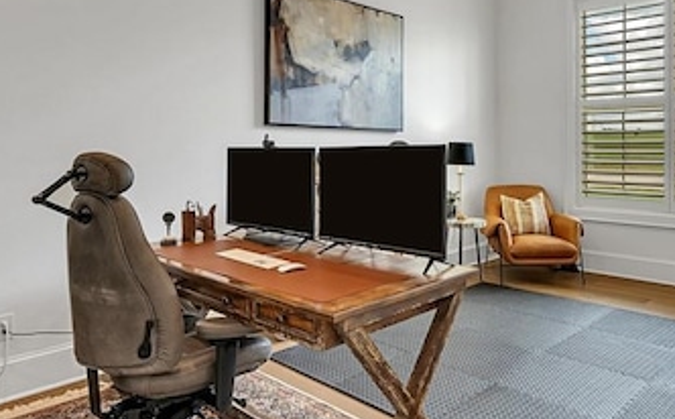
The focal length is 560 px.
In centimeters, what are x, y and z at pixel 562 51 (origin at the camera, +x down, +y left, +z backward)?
(-160, -229, -549)

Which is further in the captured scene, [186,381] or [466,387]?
[466,387]

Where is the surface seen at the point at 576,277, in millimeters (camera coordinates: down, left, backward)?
(638, -2275, -5228)

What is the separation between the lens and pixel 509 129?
598cm

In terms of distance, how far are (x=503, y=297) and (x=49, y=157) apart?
3.43 m

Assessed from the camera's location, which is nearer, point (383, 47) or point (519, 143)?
point (383, 47)

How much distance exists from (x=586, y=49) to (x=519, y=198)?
161 centimetres

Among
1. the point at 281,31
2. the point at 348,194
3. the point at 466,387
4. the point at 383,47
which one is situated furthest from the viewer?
the point at 383,47

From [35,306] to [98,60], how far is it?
4.36 feet

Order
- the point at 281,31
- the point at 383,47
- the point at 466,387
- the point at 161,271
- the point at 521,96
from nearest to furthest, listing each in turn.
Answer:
1. the point at 161,271
2. the point at 466,387
3. the point at 281,31
4. the point at 383,47
5. the point at 521,96

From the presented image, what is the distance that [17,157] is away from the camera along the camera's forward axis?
283 cm

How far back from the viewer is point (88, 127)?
9.99ft

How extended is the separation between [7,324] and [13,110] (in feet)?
3.45

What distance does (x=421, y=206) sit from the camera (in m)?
2.00

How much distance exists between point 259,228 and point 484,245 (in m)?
3.58

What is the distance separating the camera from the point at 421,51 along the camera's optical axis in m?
5.12

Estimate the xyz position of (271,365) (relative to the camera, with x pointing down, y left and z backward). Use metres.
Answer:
(0.90, 0.37, -3.32)

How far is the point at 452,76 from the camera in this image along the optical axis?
5480 mm

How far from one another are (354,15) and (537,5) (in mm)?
2387

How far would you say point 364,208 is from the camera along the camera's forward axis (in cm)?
224

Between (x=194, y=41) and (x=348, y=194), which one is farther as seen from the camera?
(x=194, y=41)

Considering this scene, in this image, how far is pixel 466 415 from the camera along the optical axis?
104 inches

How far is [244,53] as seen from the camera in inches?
146
